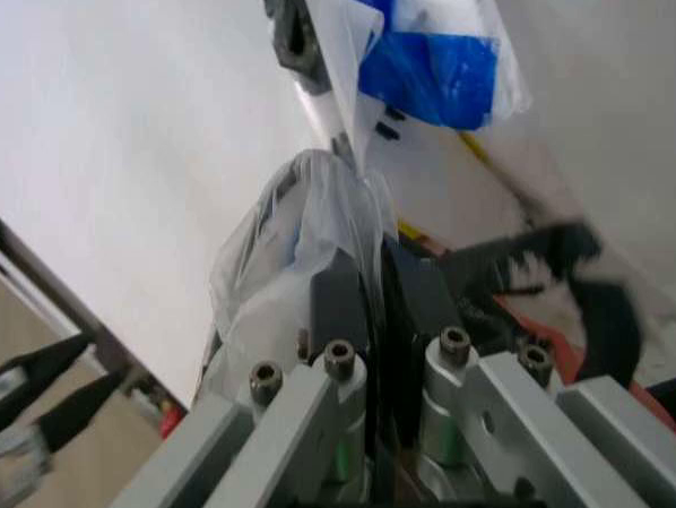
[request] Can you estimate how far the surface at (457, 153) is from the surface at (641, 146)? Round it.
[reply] 16 centimeters
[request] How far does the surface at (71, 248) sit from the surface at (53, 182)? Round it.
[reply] 13 centimeters
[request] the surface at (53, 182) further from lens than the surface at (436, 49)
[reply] yes
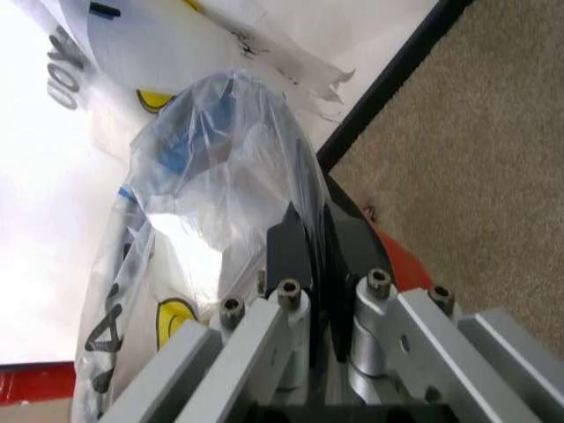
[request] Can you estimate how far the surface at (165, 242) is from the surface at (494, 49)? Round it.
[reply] 49 centimeters
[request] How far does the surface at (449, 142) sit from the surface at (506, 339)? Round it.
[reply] 44 centimeters
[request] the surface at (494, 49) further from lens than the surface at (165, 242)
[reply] yes
